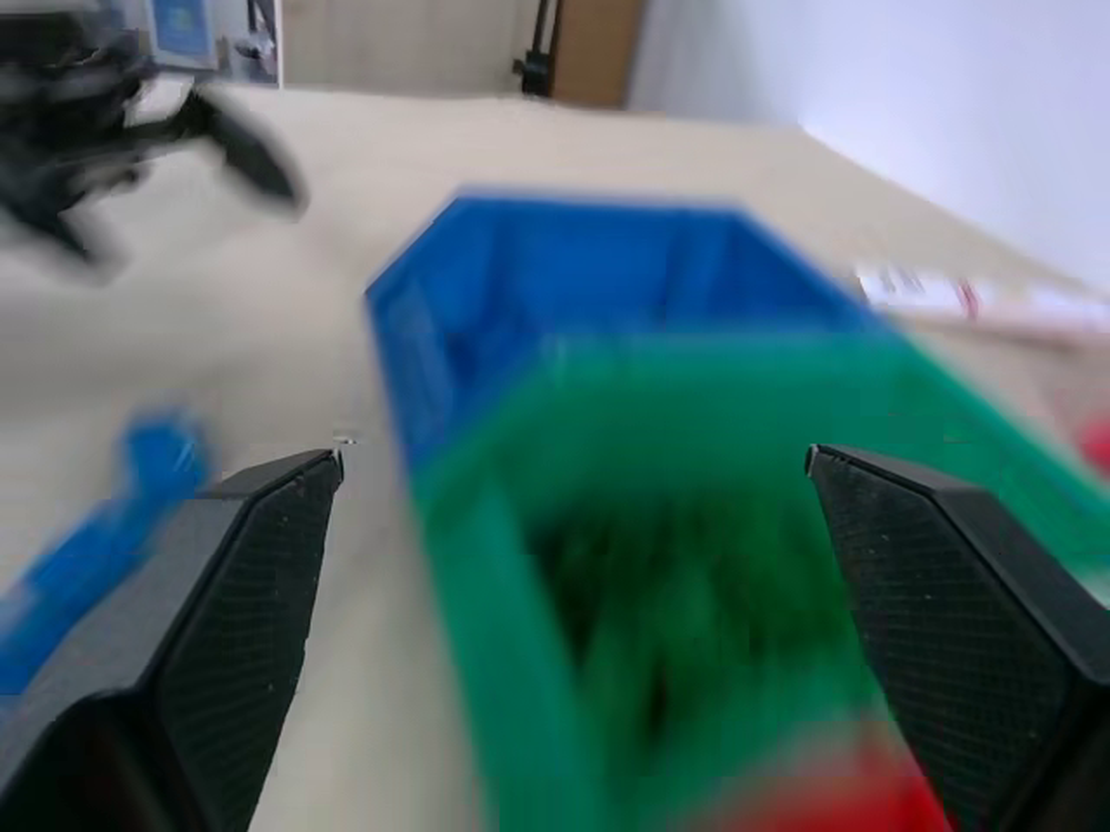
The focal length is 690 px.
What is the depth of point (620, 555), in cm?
21.1
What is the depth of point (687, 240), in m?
0.321
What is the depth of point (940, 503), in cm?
7.3
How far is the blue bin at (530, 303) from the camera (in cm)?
30.2
